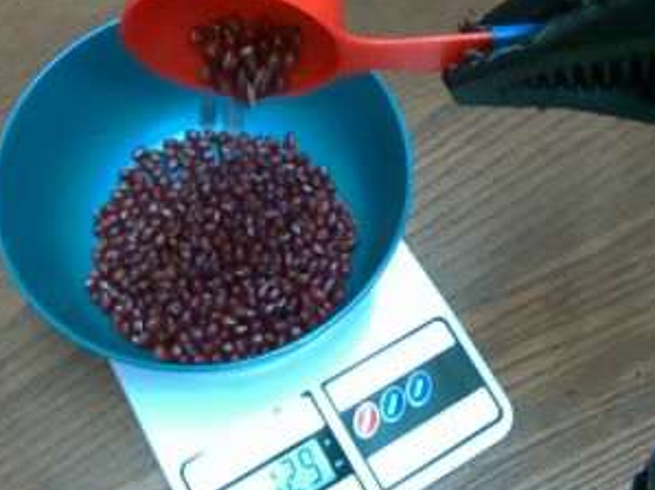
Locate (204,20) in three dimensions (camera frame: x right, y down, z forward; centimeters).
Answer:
(-3.4, -6.2, 19.6)

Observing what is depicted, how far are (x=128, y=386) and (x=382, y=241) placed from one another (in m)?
0.135

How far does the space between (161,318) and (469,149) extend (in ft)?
0.664

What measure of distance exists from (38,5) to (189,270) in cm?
24.1

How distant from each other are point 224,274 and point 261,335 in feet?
0.115

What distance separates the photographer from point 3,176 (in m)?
0.277

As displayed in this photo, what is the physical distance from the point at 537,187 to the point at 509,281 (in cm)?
6.0

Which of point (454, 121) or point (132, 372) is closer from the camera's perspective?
point (132, 372)

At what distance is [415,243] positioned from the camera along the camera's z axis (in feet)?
1.252

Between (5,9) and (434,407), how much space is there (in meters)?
0.357

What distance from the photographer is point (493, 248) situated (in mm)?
382

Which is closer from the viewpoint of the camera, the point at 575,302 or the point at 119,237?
the point at 119,237

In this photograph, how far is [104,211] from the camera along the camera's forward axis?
33.3cm

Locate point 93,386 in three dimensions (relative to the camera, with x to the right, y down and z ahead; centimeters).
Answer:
(-11.5, 6.9, 34.6)

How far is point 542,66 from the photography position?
7.71 inches

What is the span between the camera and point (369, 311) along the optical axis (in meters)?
0.342

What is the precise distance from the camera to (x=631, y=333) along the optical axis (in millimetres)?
365

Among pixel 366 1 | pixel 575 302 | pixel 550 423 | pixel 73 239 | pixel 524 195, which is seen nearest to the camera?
pixel 73 239

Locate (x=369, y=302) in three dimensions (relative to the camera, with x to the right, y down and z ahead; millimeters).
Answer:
(20, 28, 343)

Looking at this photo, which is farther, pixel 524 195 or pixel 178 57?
pixel 524 195

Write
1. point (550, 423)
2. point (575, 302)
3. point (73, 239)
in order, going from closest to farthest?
point (73, 239) < point (550, 423) < point (575, 302)

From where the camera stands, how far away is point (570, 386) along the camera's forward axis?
1.157 ft

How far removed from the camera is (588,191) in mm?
398
